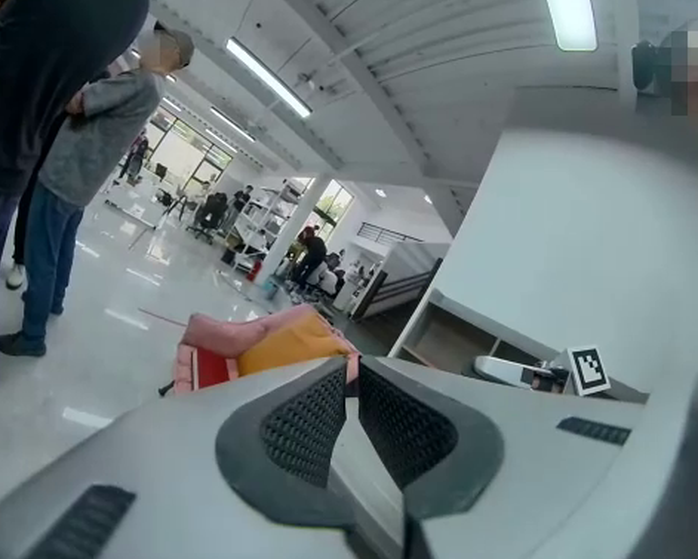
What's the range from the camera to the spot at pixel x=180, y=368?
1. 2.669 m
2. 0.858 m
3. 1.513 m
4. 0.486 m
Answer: 2.
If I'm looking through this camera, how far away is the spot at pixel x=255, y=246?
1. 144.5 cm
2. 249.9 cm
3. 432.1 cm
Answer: 3.
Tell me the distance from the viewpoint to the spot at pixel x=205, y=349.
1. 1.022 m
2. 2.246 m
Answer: 1.
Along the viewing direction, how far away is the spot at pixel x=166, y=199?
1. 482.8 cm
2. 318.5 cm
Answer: 2.
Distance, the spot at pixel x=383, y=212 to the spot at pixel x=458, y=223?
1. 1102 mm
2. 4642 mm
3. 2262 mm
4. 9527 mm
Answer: 3.
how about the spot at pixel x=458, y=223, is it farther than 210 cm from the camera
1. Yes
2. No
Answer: 1.
